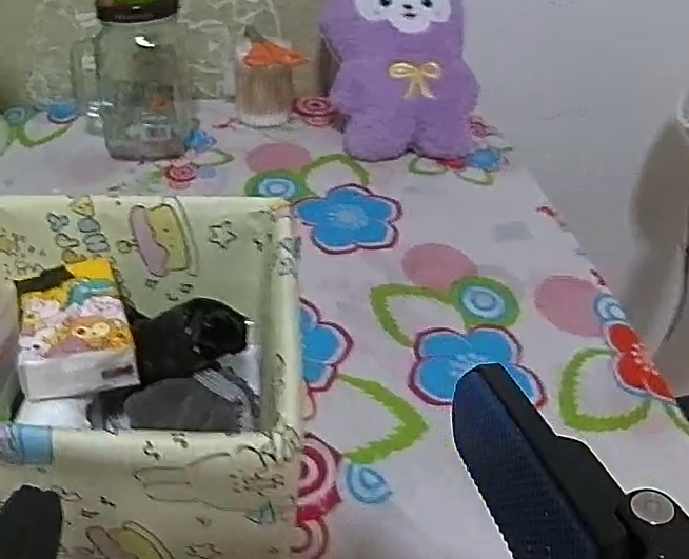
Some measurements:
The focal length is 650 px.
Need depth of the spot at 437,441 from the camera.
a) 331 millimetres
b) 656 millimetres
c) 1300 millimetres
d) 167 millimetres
a)
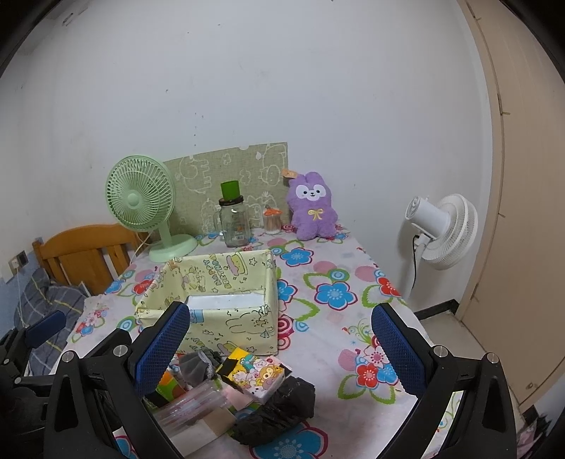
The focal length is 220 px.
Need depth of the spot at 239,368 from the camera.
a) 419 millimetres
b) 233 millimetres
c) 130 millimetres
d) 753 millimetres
b)
